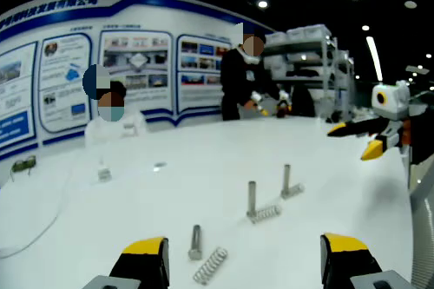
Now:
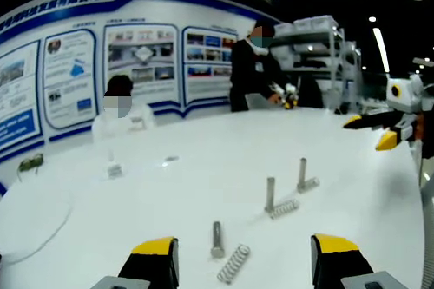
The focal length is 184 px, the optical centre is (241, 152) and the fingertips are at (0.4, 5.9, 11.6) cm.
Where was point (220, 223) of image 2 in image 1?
[200, 226]
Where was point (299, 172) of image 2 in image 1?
[284, 178]
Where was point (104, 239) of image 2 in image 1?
[92, 240]
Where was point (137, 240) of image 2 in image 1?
[126, 241]
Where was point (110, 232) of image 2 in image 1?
[98, 233]
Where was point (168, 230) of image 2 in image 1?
[154, 231]
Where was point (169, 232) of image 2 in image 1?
[157, 232]
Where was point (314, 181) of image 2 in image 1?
[299, 188]
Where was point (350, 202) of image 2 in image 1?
[335, 208]
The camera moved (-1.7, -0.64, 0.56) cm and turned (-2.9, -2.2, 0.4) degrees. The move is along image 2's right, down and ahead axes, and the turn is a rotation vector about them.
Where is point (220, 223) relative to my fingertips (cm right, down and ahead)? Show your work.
Match in image 1: (200, 226)
Lens distortion: too large to triangulate
Depth ≈ 25.4 cm
Right of the camera ≈ -3.0 cm
Down from the camera ≈ 10.4 cm
Offset = (right, down, depth) − fingertips = (-3.0, 10.4, 25.4) − (0.4, 5.9, 11.6) = (-3.4, 4.5, 13.8) cm
Between the fingers? no
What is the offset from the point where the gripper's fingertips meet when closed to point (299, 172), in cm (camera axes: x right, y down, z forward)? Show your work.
Match in image 1: (284, 178)
Lens distortion: small
With the camera's turn undone = (284, 178) rotated by (2.9, 2.2, -0.4) degrees = (291, 168)
Shift in x = 291 − 299 = -8 px, too small to triangulate
Depth ≈ 32.9 cm
Right of the camera ≈ 10.9 cm
Down from the camera ≈ 3.8 cm
Offset = (right, down, depth) − fingertips = (10.9, 3.8, 32.9) − (0.4, 5.9, 11.6) = (10.5, -2.1, 21.3) cm
Between the fingers? no
